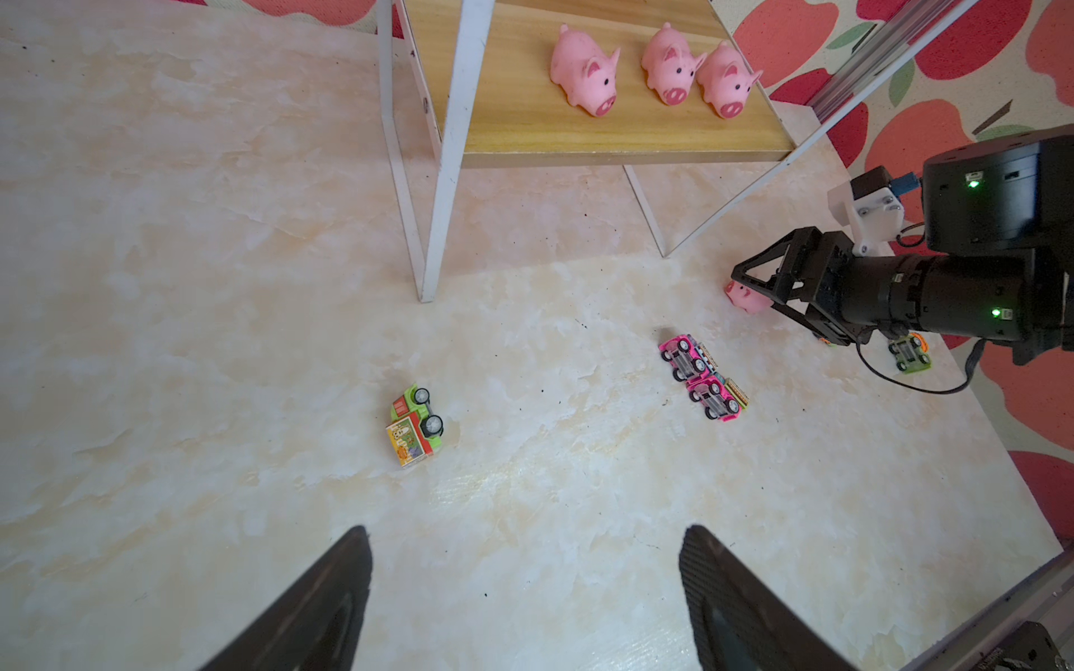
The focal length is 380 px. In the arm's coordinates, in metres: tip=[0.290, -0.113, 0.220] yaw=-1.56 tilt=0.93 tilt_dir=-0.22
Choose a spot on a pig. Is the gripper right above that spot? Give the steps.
Pig: at (583, 71)
Going straight down, the gripper lands at: (444, 522)
Gap right in the picture ≈ 0.041 m
Gap up in the picture ≈ 0.229 m
Picture right, in the arm's axes = (cos(yaw), sin(yaw)) = (cos(-1.56), sin(-1.56)) = (0.011, -1.000)
Picture up, in the arm's axes = (-sin(yaw), cos(yaw)) = (1.000, 0.011)
Move = gap right × picture right + gap up × picture up = 0.041 × (0.011, -1.000) + 0.229 × (1.000, 0.011) = (0.229, -0.038) m
Target = tip + move = (0.290, -0.113) + (0.229, -0.038) = (0.519, -0.151) m
Distance to move = √(0.229² + (-0.038)²) = 0.232 m
Lined up (within 0.02 m)? 0.232 ≥ 0.02, so no
